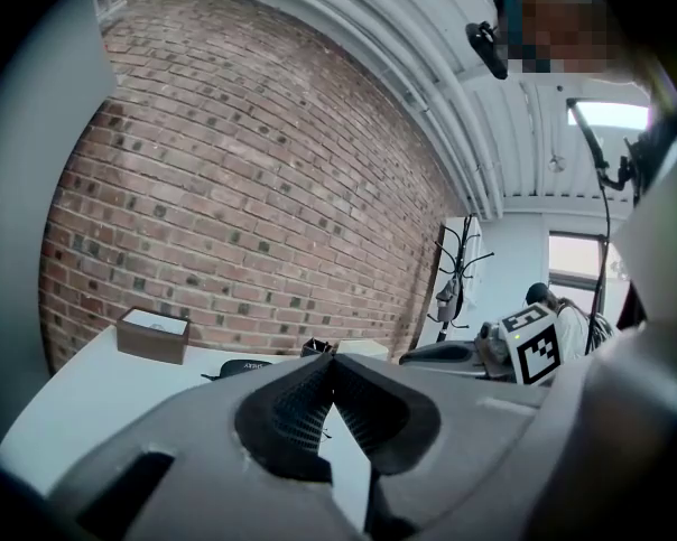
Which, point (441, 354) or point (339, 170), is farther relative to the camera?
point (339, 170)

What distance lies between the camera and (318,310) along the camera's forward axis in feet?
2.437

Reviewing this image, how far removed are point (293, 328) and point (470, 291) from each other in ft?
4.566

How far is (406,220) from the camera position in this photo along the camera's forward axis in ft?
3.502

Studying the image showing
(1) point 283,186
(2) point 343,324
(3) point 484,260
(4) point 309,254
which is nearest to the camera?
(1) point 283,186

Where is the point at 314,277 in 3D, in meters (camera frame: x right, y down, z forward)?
(-0.102, 0.028, 0.709)

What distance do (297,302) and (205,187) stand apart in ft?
1.765

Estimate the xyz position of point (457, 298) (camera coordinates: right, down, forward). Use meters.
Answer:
(0.726, 0.169, 0.910)

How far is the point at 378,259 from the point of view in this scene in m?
0.938

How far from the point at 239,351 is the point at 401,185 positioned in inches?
49.24

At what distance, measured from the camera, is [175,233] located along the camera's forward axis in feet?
1.271

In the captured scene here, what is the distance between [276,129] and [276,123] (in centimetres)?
2.7

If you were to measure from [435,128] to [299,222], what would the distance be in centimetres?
143.3

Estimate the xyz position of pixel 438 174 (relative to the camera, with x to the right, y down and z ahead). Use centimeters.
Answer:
(95.2, -90.8, 135.1)

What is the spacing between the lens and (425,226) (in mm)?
1243

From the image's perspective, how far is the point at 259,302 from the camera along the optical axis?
1.903 ft

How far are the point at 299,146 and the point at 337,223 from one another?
0.367m

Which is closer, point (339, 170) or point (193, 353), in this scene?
point (193, 353)

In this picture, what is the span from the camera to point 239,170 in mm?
475

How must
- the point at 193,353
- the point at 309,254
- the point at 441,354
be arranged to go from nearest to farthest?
the point at 441,354 < the point at 193,353 < the point at 309,254

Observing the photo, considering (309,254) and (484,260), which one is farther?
(484,260)

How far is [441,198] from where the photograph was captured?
4.599ft

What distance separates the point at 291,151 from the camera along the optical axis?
0.571m
